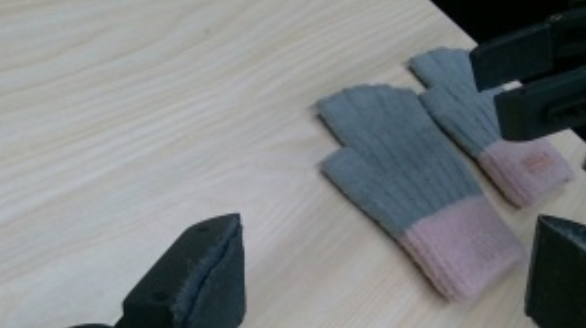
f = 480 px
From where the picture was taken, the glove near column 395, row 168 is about 301 millimeters away.
